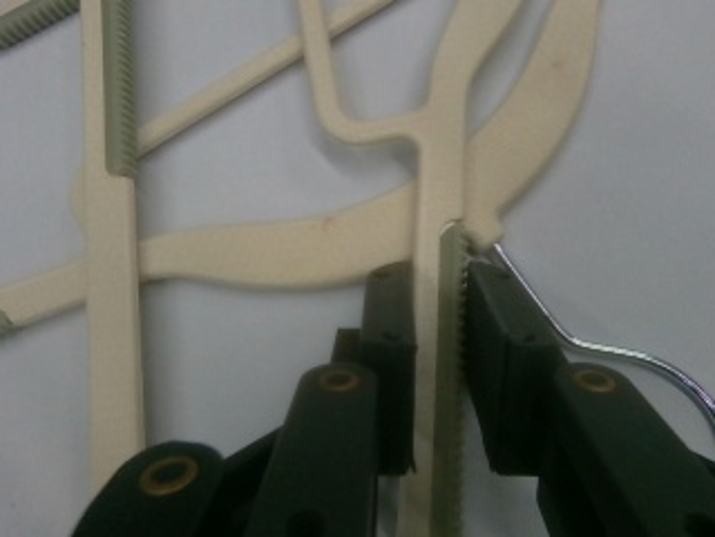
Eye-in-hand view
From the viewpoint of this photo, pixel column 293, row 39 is 13.1 cm away.
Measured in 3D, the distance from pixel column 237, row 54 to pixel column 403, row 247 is 7.9 cm.
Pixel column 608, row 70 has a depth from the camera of 12.1 cm.
